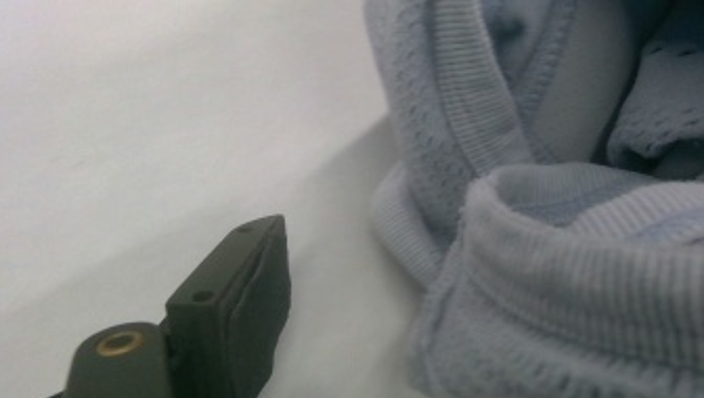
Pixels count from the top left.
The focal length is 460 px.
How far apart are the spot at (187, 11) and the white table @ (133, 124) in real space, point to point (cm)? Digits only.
5.3
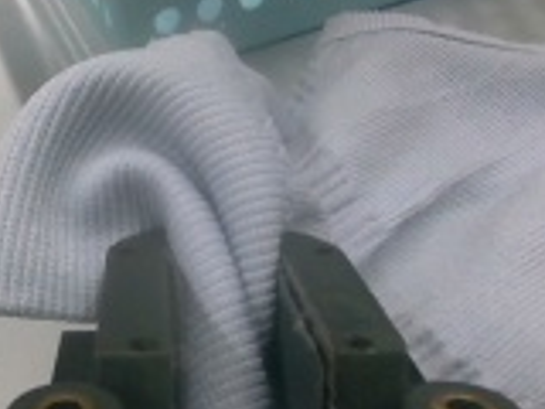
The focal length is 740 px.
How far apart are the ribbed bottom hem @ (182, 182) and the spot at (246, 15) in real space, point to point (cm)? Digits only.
14.7
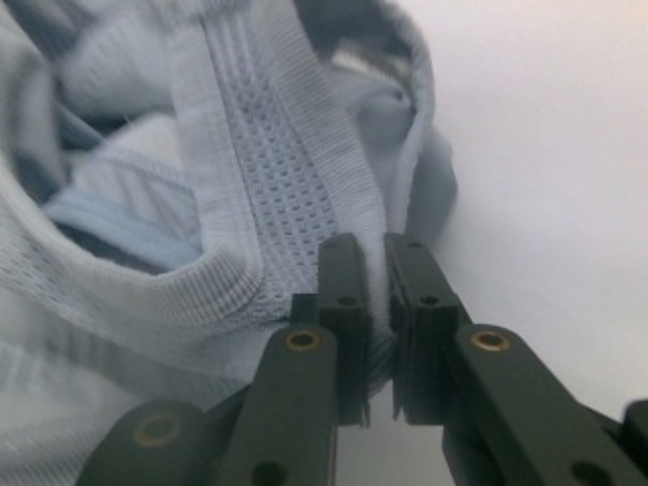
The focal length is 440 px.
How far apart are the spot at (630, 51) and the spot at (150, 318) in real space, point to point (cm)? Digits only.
28.6
